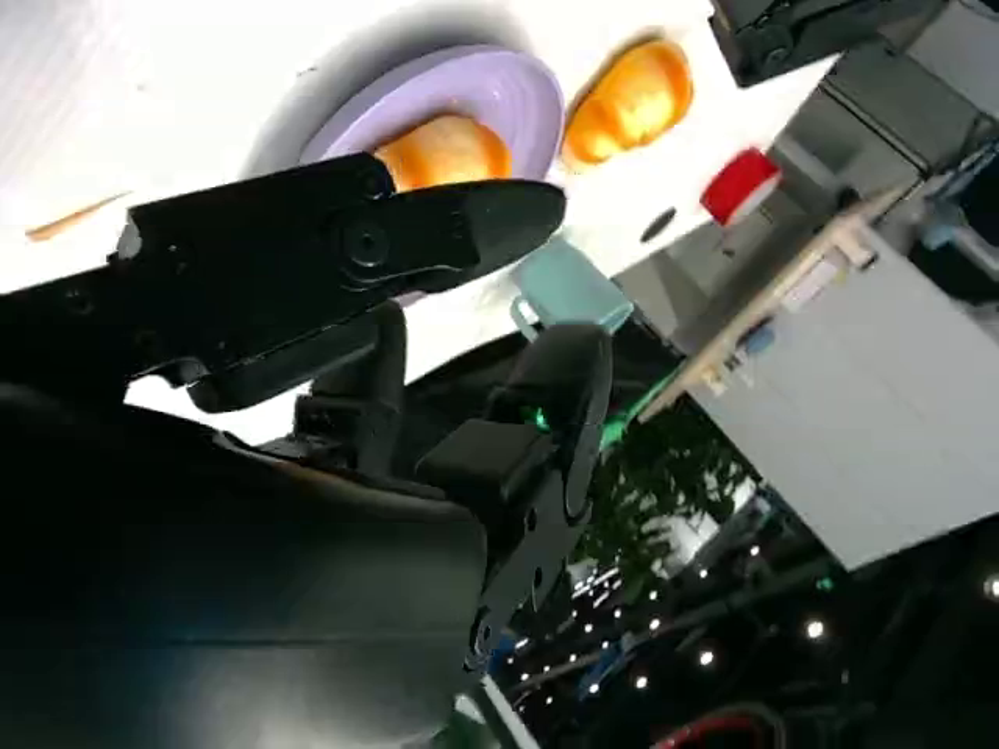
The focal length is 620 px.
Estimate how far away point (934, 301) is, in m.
1.99
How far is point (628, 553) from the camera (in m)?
4.60
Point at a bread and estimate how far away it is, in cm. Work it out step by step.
Pixel: (643, 94)
Edge pixels: (563, 155), (685, 60)
Size in pixels = sqrt((685 - 563)^2 + (155 - 60)^2) = 155 px
Real size ≈ 9.8 cm
Distance from the camera = focal length * real size / size in pixels = 620 * 9.8 / 155 = 39.2 cm
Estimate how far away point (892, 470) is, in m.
2.45
